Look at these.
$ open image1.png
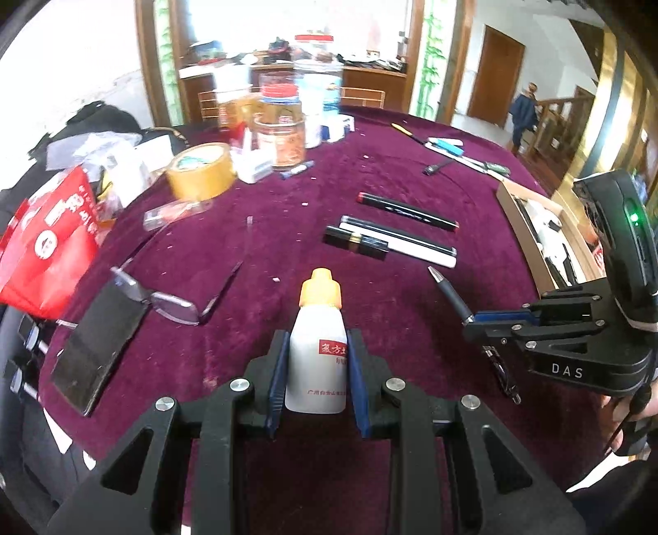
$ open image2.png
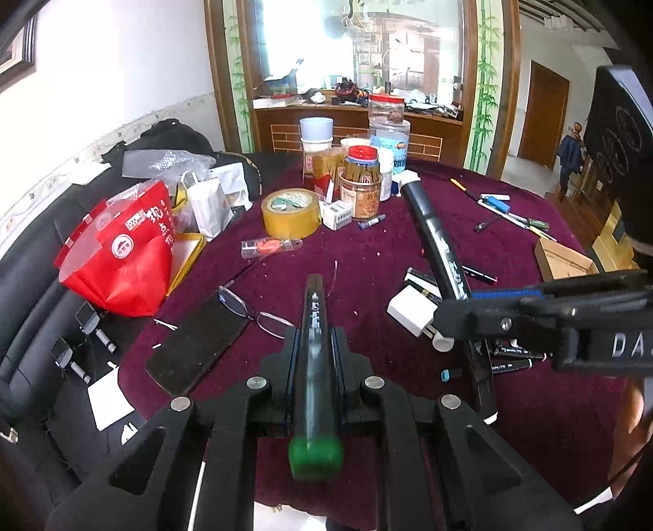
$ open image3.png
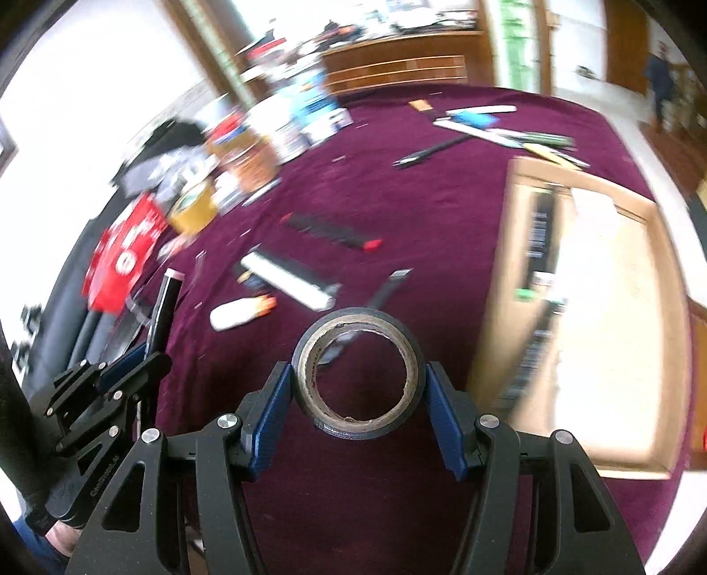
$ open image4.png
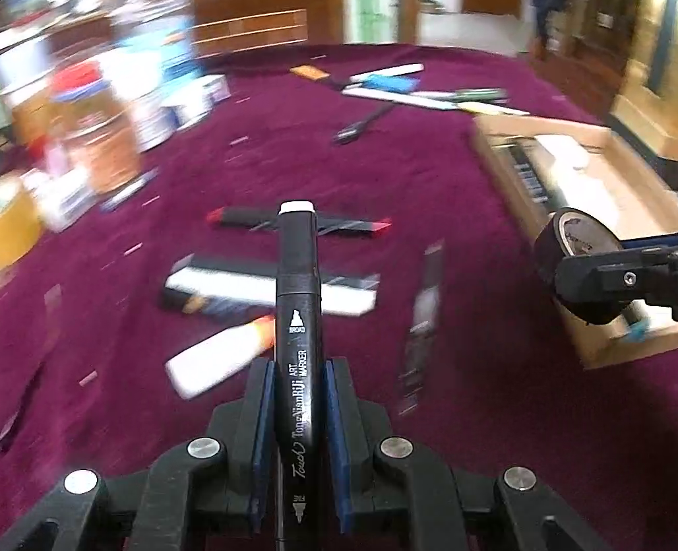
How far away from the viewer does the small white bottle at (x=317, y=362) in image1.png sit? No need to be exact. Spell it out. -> Ten centimetres
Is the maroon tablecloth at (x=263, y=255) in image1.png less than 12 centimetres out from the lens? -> No
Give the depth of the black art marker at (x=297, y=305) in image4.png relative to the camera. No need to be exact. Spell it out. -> Twelve centimetres
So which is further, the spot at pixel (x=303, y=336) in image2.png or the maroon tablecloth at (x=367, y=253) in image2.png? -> The maroon tablecloth at (x=367, y=253) in image2.png
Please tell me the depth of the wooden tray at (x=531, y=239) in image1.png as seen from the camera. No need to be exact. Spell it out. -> Twenty-eight centimetres
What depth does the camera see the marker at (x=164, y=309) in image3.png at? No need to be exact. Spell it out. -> Fifteen centimetres
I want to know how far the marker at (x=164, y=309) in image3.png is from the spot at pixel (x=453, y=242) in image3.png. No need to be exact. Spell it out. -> Twenty-six centimetres
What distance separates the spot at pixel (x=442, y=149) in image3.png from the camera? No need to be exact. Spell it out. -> Thirty-five centimetres
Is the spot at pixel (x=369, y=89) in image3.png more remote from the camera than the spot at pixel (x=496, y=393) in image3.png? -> Yes
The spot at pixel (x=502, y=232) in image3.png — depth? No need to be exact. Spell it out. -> Twenty-five centimetres
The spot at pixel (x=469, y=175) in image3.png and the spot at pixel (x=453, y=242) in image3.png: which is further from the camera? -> The spot at pixel (x=469, y=175) in image3.png
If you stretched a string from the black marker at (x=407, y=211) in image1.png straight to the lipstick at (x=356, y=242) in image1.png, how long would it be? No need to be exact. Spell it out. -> Eleven centimetres
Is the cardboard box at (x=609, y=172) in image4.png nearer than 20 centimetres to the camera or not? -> No
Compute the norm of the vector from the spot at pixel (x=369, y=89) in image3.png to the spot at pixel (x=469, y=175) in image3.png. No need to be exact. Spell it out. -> Thirty-nine centimetres
